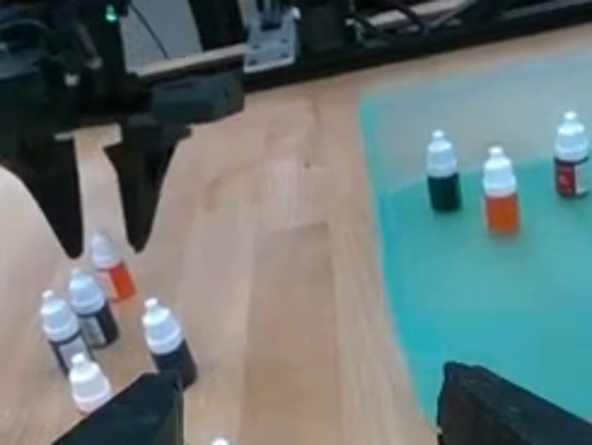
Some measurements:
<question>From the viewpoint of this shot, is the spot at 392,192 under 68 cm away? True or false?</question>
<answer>true</answer>
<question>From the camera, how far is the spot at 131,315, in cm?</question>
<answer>Maybe 45.6 cm.</answer>
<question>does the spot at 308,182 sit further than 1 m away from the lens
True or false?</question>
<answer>false</answer>
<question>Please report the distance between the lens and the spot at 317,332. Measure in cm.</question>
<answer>The spot at 317,332 sits about 40.7 cm away.</answer>
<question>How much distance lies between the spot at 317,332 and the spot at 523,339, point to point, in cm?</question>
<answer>14.5 cm</answer>
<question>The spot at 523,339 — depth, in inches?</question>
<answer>Looks like 11.0 in.</answer>
